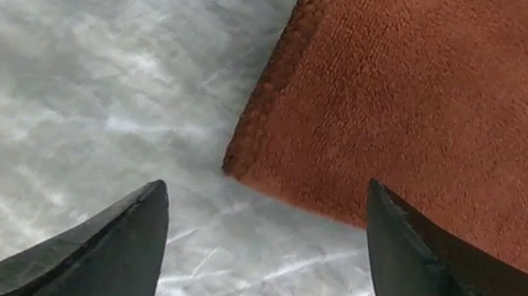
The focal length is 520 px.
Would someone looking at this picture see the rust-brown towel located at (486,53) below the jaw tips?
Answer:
no
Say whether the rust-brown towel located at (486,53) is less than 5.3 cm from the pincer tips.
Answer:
no
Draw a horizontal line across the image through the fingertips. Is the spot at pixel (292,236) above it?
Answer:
no
